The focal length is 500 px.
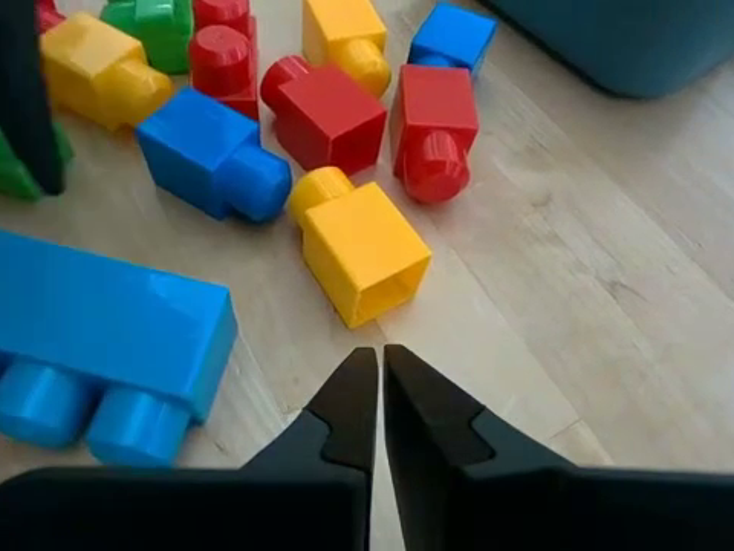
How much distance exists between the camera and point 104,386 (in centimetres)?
14.2

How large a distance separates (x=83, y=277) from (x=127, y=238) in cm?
4.9

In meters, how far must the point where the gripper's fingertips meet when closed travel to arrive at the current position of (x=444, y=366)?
0.082

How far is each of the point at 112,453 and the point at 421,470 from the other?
0.339 ft

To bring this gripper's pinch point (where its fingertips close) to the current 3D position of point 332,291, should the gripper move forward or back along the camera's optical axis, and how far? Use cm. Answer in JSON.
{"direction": "forward", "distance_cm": 7.5}

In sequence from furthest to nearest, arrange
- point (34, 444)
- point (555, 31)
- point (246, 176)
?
point (555, 31)
point (246, 176)
point (34, 444)

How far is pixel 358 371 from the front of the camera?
0.089 metres

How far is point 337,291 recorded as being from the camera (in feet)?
0.596

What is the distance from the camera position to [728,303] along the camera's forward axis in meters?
0.217

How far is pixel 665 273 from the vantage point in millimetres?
222

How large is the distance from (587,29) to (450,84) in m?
0.094

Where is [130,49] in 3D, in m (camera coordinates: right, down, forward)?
(-0.103, -0.098, 0.207)

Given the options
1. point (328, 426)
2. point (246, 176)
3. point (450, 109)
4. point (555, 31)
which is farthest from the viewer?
point (555, 31)

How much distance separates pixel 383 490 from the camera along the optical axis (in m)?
0.161

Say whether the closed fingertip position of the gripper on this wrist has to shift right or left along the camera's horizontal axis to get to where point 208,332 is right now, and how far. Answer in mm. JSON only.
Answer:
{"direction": "left", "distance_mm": 51}

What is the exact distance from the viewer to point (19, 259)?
151 mm

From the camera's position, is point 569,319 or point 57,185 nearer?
point 57,185

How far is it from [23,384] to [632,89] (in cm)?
30.1

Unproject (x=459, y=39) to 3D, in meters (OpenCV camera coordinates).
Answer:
(0.043, -0.111, 0.237)

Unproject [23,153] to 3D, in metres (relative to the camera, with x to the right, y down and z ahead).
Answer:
(-0.106, -0.037, 0.144)

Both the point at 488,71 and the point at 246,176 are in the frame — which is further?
the point at 488,71

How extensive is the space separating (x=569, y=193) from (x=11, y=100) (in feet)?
0.731

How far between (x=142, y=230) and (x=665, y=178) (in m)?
0.246

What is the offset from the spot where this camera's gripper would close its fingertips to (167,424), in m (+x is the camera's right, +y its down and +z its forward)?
(-0.061, 0.024, 0.031)

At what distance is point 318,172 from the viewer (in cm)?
19.0

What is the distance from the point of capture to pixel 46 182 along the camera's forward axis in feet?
0.486

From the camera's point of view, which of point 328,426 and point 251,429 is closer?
point 328,426
